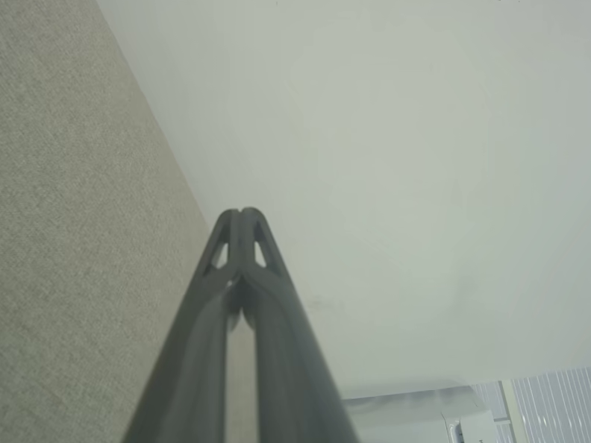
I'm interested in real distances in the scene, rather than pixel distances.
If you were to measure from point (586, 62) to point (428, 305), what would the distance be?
0.589m

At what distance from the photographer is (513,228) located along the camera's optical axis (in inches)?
31.49

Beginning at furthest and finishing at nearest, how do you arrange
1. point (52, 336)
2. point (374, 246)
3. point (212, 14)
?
point (374, 246)
point (212, 14)
point (52, 336)

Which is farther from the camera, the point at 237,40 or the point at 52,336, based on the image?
the point at 237,40

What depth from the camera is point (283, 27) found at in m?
0.535

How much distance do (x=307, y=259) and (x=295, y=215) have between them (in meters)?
0.128

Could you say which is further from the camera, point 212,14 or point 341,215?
point 341,215

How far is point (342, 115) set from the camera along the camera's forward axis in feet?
2.059

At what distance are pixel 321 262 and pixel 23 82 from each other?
71.5 cm

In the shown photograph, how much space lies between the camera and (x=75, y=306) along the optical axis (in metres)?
0.201

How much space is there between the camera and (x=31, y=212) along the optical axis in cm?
18.0

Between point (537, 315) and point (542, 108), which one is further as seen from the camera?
point (537, 315)

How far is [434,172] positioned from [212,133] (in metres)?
0.418

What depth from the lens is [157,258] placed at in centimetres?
30.0

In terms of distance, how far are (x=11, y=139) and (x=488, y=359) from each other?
119.5 cm

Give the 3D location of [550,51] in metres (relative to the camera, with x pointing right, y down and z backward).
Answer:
(0.397, -0.265, -0.581)

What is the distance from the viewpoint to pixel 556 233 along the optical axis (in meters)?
0.813

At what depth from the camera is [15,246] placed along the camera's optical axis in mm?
168

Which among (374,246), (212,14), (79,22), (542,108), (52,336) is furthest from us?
(374,246)

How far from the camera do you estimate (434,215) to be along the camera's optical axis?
773 millimetres

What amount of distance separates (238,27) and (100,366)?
49.9cm

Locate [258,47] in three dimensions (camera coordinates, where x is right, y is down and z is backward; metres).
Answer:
(-0.056, -0.273, -0.549)

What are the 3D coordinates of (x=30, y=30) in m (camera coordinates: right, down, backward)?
(-0.164, -0.119, -0.200)
